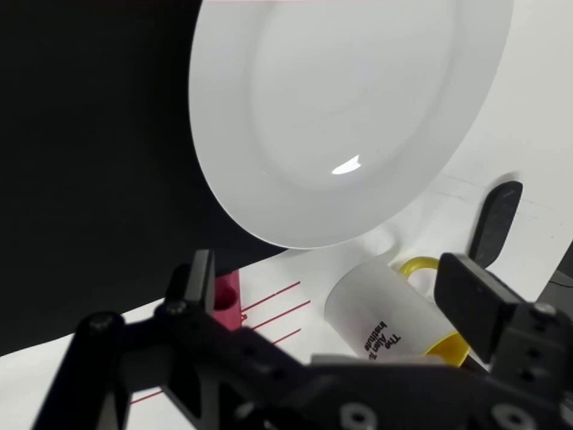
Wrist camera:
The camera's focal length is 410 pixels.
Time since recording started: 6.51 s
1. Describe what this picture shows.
Black gripper fingers are in the foreground, with a white plate, a mug with a yellow handle, a pinkish-red object and a dark elongated object beyond them, and a large black area on the left.
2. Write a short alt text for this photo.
A robot gripper's view of a white plate and a white and yellow mug on a white surface.
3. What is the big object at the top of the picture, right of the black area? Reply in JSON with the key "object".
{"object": "white plate"}
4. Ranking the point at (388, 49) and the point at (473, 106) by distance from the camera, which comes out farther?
the point at (473, 106)
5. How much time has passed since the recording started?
6.51 s have passed since the recording started.
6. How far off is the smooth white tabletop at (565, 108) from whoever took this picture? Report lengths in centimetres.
44.1 centimeters
